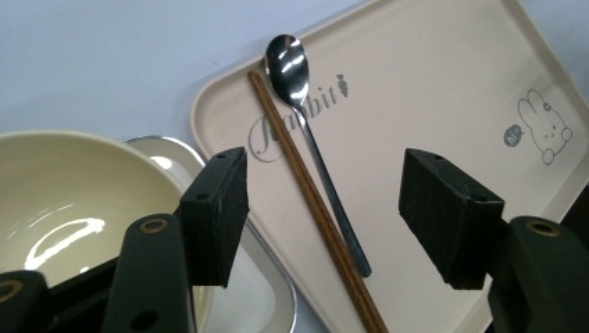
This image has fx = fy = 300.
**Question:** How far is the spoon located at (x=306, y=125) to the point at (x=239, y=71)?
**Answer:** My estimate is 6.2 cm.

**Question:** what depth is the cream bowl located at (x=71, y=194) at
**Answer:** It's about 15.4 cm away.

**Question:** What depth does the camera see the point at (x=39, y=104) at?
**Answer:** It's roughly 17.8 cm from the lens.

